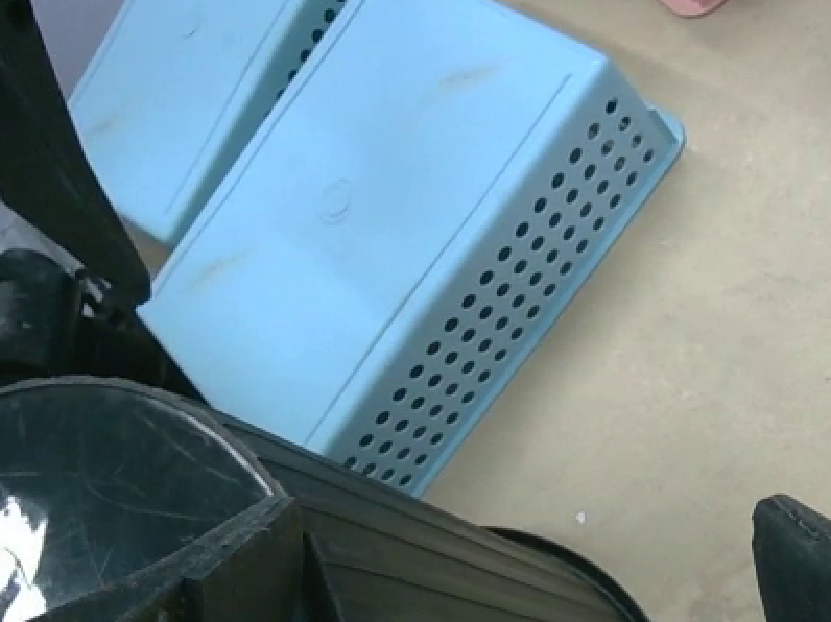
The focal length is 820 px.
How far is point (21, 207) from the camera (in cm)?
25.1
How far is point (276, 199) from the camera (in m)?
0.47
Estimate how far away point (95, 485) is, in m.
0.18
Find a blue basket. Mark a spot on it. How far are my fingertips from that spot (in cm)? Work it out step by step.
Where the fingertips would meet: at (529, 509), depth ~ 15.0 cm
Blue basket: at (445, 172), depth ~ 41.1 cm
Ahead = object depth - fingertip depth = 41.1 - 15.0 = 26.1 cm
Right of the fingertips ~ -4.4 cm
Down from the fingertips ~ -14.1 cm
Straight-line distance = sqrt(ahead**2 + right**2 + down**2) = sqrt(26.1**2 + (-4.4)**2 + (-14.1)**2) = 30.0 cm
